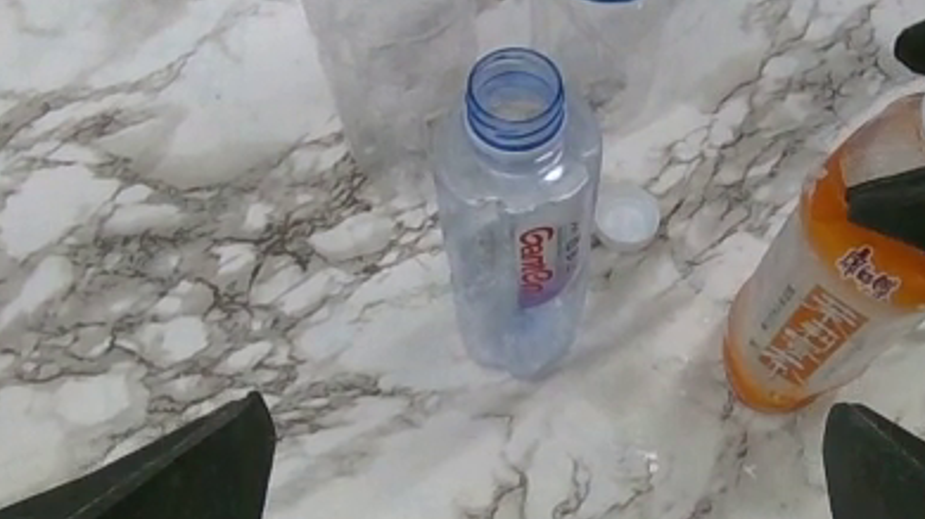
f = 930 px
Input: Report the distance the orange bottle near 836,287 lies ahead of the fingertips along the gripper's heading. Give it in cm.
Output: 11.3
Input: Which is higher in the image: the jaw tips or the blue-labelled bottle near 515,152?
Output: the blue-labelled bottle near 515,152
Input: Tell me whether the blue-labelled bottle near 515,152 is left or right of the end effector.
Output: left
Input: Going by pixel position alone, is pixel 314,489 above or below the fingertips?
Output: below
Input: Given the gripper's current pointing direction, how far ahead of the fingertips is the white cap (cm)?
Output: 25.1
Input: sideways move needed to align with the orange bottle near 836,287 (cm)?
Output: 8.6 right
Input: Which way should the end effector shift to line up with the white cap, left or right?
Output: right
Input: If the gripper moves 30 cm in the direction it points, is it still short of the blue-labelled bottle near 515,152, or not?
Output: no
